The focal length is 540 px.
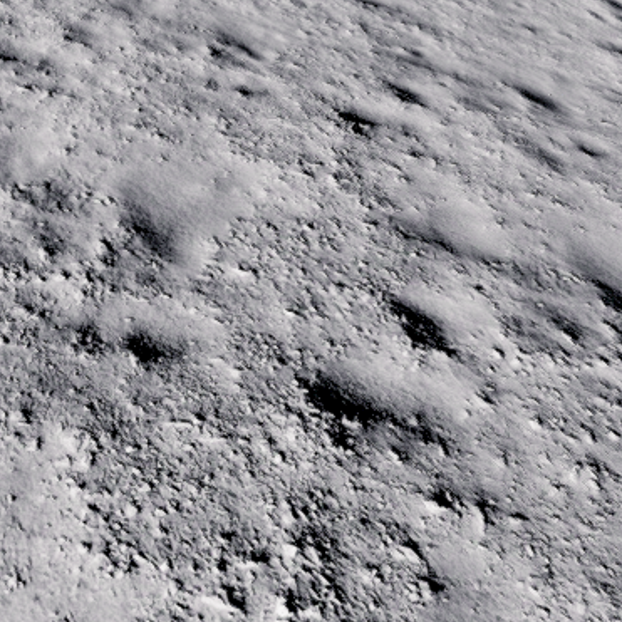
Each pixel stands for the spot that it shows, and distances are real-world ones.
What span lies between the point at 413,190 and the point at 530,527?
3585 mm

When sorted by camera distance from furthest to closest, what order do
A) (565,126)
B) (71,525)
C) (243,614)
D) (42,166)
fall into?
(565,126)
(42,166)
(71,525)
(243,614)

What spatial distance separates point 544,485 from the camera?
3.17m

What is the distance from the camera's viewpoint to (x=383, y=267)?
15.2ft

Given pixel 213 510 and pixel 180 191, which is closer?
pixel 213 510

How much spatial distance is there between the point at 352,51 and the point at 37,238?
553cm

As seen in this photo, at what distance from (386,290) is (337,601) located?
2533mm

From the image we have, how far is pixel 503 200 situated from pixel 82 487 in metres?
4.76

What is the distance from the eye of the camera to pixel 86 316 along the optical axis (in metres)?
3.78

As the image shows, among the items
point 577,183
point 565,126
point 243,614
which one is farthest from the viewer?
point 565,126

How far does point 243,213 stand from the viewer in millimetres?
4924

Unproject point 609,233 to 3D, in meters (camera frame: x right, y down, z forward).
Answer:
(2.92, -0.71, 5.47)

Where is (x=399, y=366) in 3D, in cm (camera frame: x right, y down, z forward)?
(63, 41, 380)

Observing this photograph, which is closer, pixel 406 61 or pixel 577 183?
pixel 577 183

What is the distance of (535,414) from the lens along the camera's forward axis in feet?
11.9

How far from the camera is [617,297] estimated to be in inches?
186

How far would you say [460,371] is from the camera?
385cm

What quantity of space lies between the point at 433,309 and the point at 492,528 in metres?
1.88

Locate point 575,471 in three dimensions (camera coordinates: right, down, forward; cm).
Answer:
(167, 103, 328)

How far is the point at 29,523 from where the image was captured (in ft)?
8.49

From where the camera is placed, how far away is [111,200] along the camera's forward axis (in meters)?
4.80

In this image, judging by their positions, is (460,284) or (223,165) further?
(223,165)

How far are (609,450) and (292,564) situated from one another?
2.27 metres
